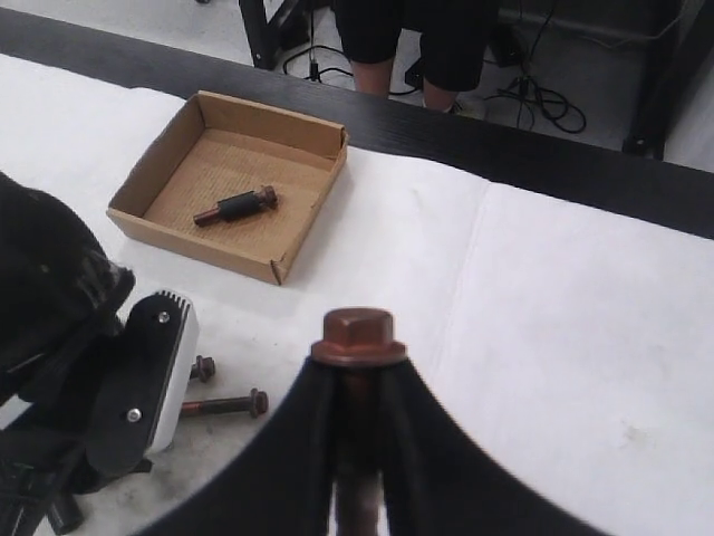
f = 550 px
Input: Say whether the spot at pixel (x=160, y=24) is located less than 1000 mm from the camera that shot this. (yes/no)
Output: no
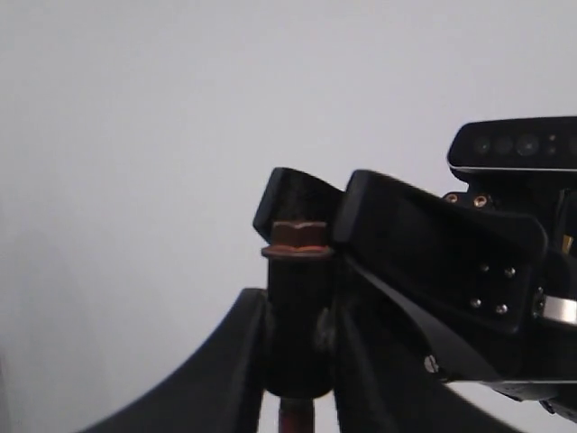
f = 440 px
Input: Say whether the bolt at (x=299, y=236) is located less than 240 mm from the camera that shot this. (yes/no)
Output: yes
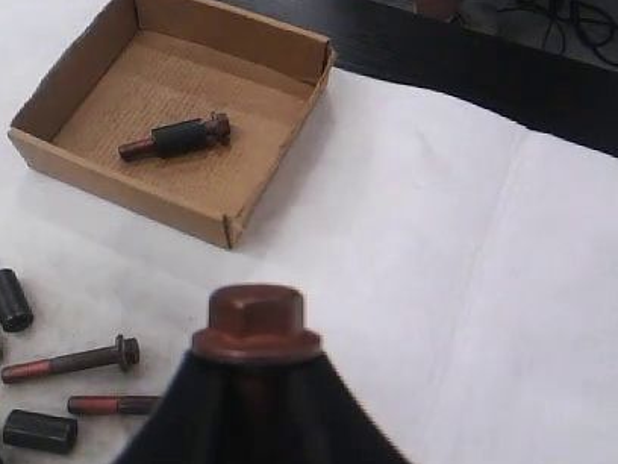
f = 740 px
Input: Say whether the box at (x=270, y=49) is located less than 390 mm from the camera that shot this. (yes/no)
Output: no
